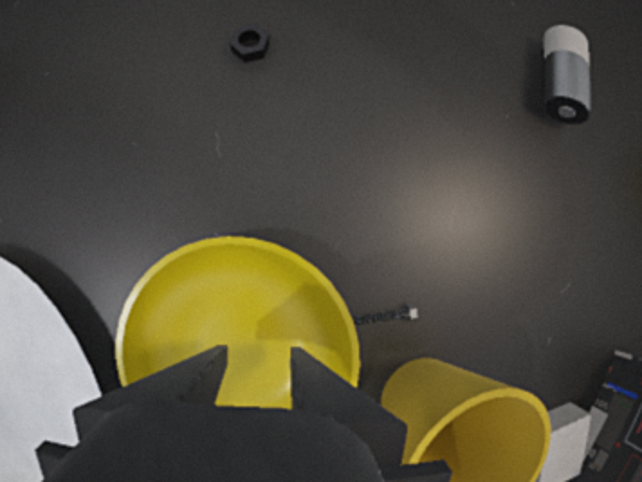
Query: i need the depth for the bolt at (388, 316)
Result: About 7.0 in from the camera.
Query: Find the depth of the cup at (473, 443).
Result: Close to 5.9 in.
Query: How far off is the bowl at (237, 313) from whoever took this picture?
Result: The depth is 6.8 in.
